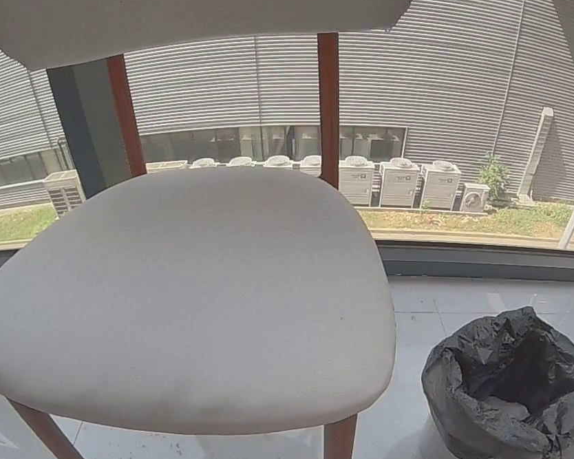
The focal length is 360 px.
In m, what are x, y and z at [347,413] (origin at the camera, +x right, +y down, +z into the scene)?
(0.036, 0.108, 0.192)

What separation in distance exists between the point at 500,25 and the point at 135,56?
81.7 cm

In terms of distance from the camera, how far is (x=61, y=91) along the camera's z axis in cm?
65.2

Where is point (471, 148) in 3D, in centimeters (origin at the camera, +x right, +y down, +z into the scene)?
(45.7, -21.9, 85.1)

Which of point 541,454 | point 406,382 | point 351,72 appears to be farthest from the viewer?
point 351,72

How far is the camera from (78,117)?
0.68 metres

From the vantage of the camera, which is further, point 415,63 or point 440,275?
point 440,275

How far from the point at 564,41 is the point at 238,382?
100.0 centimetres

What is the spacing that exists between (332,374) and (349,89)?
0.74m

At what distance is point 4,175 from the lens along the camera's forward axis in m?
0.89

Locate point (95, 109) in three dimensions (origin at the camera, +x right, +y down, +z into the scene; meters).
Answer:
(-0.383, -0.257, 0.680)

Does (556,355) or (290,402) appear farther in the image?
(556,355)

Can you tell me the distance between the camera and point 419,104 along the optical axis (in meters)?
0.81

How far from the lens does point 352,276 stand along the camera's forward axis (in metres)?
0.28

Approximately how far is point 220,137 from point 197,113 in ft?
0.26

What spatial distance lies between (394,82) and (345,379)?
75.9cm

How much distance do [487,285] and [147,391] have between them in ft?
3.18

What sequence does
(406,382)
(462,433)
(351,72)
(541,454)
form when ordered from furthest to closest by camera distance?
(351,72)
(406,382)
(462,433)
(541,454)

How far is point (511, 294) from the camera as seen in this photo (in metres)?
0.88

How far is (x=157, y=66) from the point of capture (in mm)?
794

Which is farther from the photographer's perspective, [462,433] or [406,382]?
[406,382]

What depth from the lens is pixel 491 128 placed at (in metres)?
0.82

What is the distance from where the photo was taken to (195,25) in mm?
375
